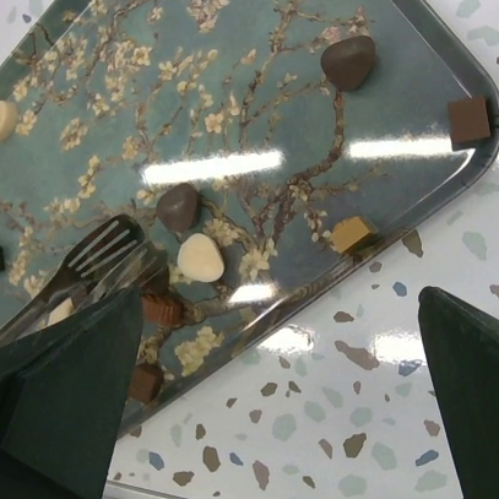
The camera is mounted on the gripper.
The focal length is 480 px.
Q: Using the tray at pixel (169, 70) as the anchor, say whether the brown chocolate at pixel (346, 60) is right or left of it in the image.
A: right
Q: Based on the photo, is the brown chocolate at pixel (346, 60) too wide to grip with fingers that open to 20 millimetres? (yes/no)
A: yes
